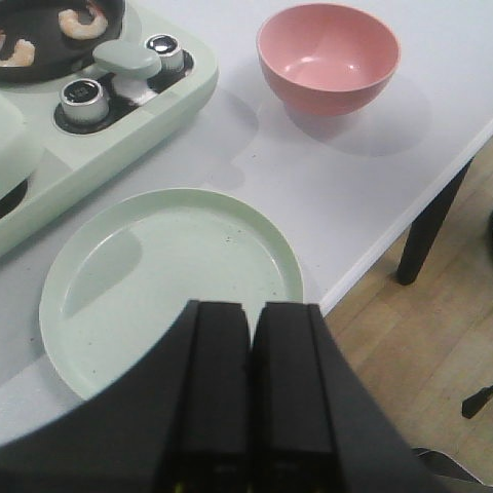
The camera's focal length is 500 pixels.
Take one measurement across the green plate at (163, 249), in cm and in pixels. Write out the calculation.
True size ≈ 18.2 cm
Edge pixels: (40, 326), (277, 229)
Size in the image = √((277 - 40)² + (326 - 229)²) = 256 px
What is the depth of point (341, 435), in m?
0.072
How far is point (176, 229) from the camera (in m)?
0.409
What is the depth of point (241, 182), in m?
0.450
